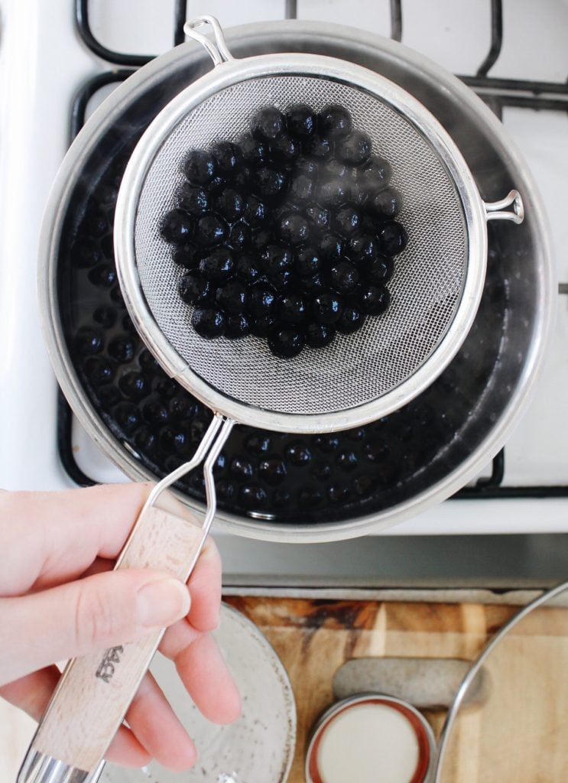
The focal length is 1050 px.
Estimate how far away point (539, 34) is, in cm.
39.9
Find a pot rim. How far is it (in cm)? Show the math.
Location: (124, 451)
Edge pixels: (81, 134), (504, 439)
Span in pixels = sqrt((504 - 81)^2 + (439 - 134)^2) = 521 px
Real span ≈ 17.6 cm
Distance = focal length * real span / span in pixels = 1050 * 17.6 / 521 = 35.5 cm
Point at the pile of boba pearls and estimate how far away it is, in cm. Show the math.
Location: (287, 231)
Edge pixels: (228, 336), (349, 116)
Span in pixels = sqrt((349 - 228)^2 + (336 - 116)^2) = 251 px
Real span ≈ 8.6 cm
Distance = focal length * real span / span in pixels = 1050 * 8.6 / 251 = 36.0 cm
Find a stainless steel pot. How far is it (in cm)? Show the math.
Location: (489, 177)
Edge pixels: (121, 88), (528, 393)
Span in pixels = sqrt((528 - 121)^2 + (393 - 88)^2) = 509 px
Real span ≈ 17.4 cm
Distance = focal length * real span / span in pixels = 1050 * 17.4 / 509 = 35.9 cm
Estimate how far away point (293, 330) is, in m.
0.360
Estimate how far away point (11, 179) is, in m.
0.372
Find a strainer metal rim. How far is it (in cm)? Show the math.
Location: (348, 79)
Edge pixels: (205, 76), (396, 408)
Span in pixels = sqrt((396 - 205)^2 + (408 - 76)^2) = 383 px
Real span ≈ 12.7 cm
Distance = focal length * real span / span in pixels = 1050 * 12.7 / 383 = 34.8 cm
